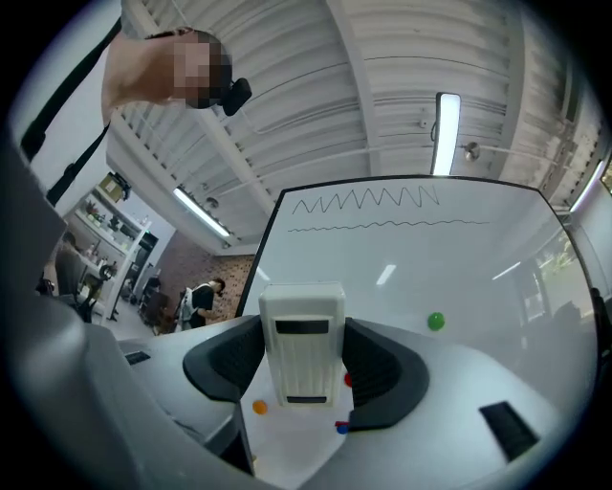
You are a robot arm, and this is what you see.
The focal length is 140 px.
Query: Has the white ribbed plastic eraser seen at 303,341 got more than 21 cm of space between it and the camera?
A) No
B) Yes
Result: A) No
Query: Which one's nearer, the spot at pixel 373,193 or the spot at pixel 207,200?
A) the spot at pixel 207,200
B) the spot at pixel 373,193
Result: B) the spot at pixel 373,193
Query: Tell me the distance from the camera to the spot at pixel 316,250.
A) 58.1 cm
B) 35.6 cm
Result: B) 35.6 cm
Query: how about the spot at pixel 311,114, is it farther than 50 cm from the camera
A) Yes
B) No
Result: A) Yes
Query: Based on this photo, what's the distance between the spot at pixel 411,268 and the white ribbed plastic eraser seen at 303,341?
A) 9.6 cm
B) 16.4 cm
C) 28.1 cm
Result: C) 28.1 cm
